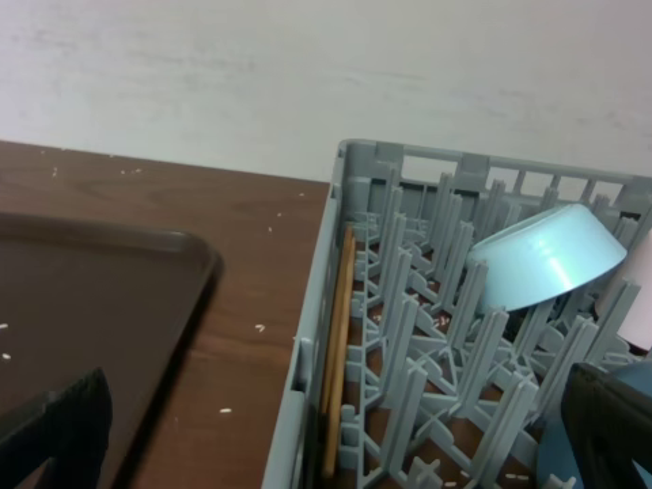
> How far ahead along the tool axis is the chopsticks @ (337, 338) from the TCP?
Approx. 18.8 centimeters.
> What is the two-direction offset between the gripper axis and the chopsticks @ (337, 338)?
0.3 centimeters to the left and 12.4 centimeters down.
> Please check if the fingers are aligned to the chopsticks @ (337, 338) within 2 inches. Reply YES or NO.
NO.
